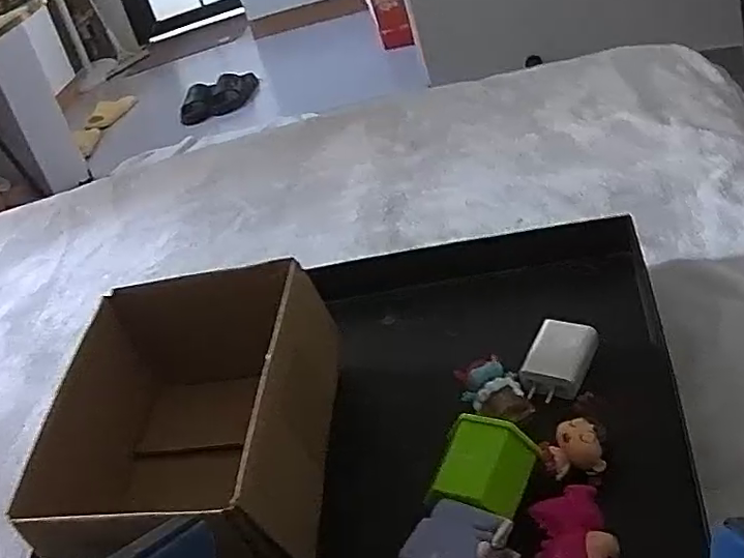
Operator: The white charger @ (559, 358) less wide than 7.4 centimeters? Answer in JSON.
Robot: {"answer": true}
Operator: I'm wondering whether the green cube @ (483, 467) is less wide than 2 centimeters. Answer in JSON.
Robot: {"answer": false}
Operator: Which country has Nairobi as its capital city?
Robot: Nairobi is the capital city of Kenya.
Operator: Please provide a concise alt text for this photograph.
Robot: Cardboard box and small toys in a black tray
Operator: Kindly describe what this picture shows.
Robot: The picture shows an indoor scene in which several small objects and an open container rest on a pale, soft-looking surface, with a room and footwear visible in the background.
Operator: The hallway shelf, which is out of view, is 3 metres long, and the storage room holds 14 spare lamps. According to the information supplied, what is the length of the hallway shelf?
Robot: The hallway shelf is 3 metres long.
